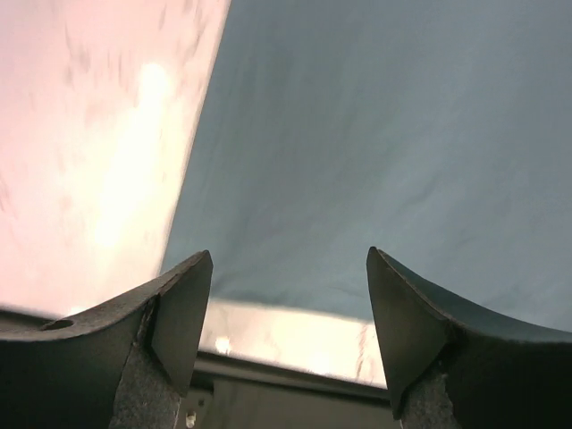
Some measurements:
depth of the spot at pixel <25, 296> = 289 mm
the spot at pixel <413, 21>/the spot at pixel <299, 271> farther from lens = the spot at pixel <299, 271>
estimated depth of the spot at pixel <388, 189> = 332 mm
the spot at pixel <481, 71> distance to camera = 314 mm
